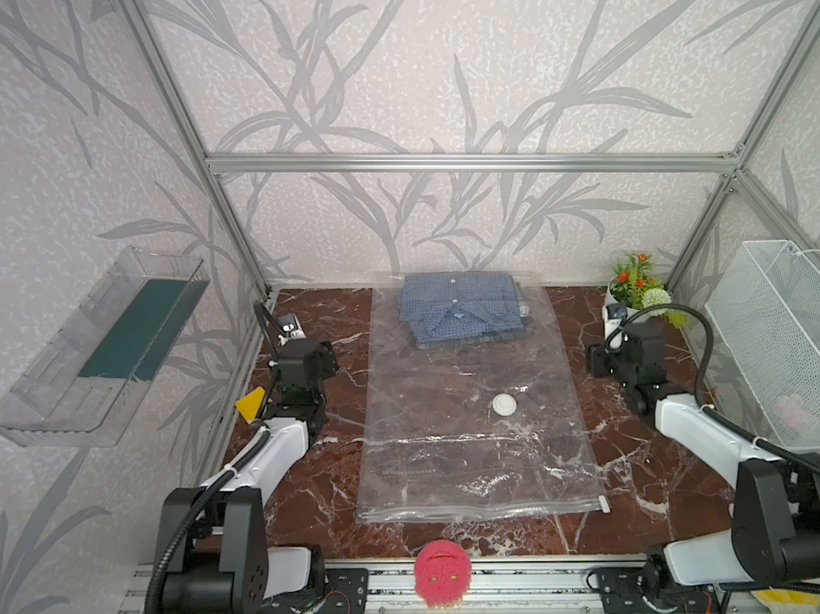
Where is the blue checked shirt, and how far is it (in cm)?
(437, 307), 111.9 cm
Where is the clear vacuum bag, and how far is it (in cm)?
(471, 412), 98.0 cm
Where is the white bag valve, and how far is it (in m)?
(504, 404), 0.975 m
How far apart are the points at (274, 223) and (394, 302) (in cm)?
36.8
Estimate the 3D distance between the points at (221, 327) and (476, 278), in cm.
67.2
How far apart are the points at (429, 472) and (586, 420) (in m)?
0.369
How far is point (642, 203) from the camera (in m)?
1.072
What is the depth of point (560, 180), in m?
1.023
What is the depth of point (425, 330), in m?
1.098
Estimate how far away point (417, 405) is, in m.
0.985
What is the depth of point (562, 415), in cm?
97.3
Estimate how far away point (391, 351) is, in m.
1.084
